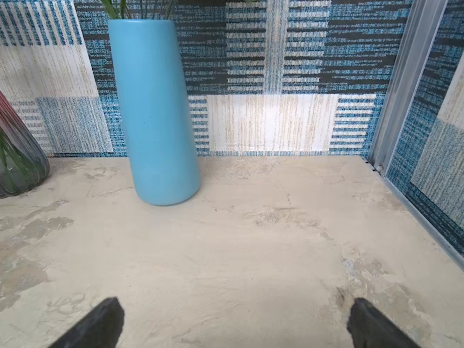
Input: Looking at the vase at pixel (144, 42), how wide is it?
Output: 0.08 metres
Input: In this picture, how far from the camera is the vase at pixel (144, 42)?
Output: 0.25 metres
